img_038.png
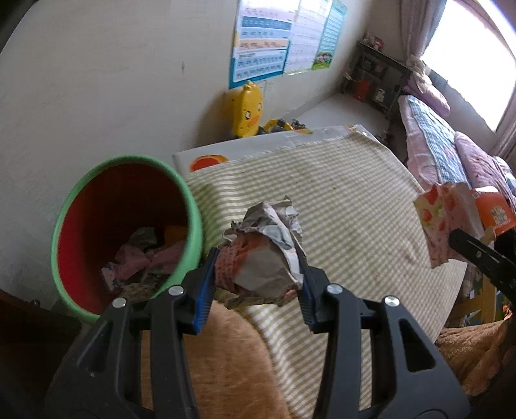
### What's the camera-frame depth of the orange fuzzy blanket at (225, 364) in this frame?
Approx. 11.2 centimetres.

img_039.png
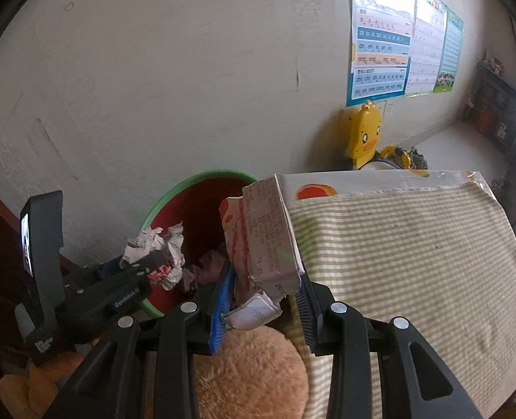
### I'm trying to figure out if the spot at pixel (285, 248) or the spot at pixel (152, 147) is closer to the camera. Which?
The spot at pixel (285, 248).

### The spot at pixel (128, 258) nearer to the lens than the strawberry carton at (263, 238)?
No.

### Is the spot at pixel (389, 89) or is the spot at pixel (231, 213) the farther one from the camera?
The spot at pixel (389, 89).

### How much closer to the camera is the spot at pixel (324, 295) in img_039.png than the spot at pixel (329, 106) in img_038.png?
153.4 centimetres.

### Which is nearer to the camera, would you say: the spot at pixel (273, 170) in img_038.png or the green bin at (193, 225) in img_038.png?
The green bin at (193, 225) in img_038.png.

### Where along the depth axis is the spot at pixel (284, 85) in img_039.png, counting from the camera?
Approx. 46.1 centimetres.

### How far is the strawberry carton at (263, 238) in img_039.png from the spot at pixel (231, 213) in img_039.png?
Approx. 3.5 centimetres.

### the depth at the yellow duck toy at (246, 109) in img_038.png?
Approx. 66.1 centimetres.

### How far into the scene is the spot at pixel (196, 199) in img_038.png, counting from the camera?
Approx. 27.5 centimetres.

